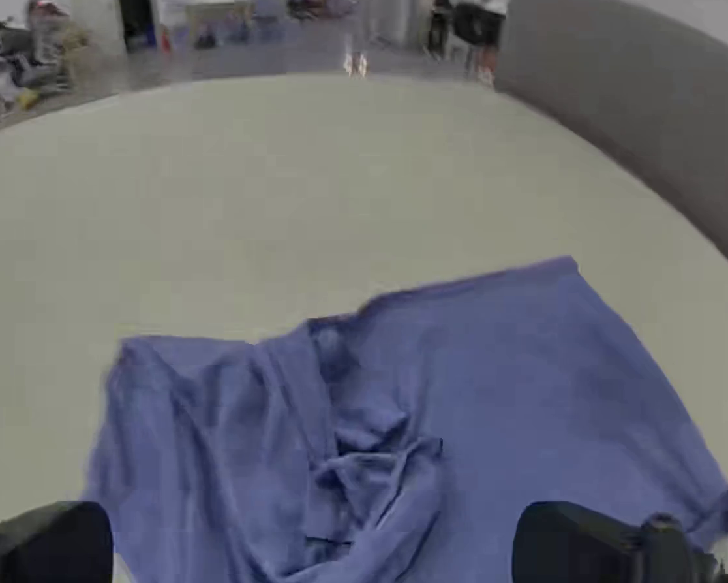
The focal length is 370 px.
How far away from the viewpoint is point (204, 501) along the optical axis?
214 millimetres

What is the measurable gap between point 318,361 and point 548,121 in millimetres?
1297

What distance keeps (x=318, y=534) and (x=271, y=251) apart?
1.001 ft

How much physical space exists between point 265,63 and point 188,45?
7.753ft

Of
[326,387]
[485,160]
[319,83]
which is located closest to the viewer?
[326,387]

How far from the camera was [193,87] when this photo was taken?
962 mm

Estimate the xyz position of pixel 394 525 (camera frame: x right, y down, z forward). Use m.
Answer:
(0.025, 0.155, 0.216)

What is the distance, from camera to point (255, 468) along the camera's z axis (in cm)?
24.0

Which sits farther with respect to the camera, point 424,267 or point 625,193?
point 625,193

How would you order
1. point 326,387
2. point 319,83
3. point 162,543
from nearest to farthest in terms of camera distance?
point 162,543, point 326,387, point 319,83

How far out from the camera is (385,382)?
1.030ft

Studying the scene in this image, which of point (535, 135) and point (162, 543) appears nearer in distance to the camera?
point (162, 543)

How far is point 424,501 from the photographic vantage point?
0.770ft

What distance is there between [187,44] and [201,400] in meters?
6.81

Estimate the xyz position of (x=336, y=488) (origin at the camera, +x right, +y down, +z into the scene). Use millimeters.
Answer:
(-16, 142, 243)

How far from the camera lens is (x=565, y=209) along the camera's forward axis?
63.4cm

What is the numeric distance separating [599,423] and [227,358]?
366 mm

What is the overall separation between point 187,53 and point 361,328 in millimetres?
6127

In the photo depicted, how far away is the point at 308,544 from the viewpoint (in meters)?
0.21

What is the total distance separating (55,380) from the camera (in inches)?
9.90

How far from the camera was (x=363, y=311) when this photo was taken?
36.8 cm

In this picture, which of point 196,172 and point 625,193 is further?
point 625,193

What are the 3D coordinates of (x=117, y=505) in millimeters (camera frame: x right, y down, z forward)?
(-175, 155, 197)
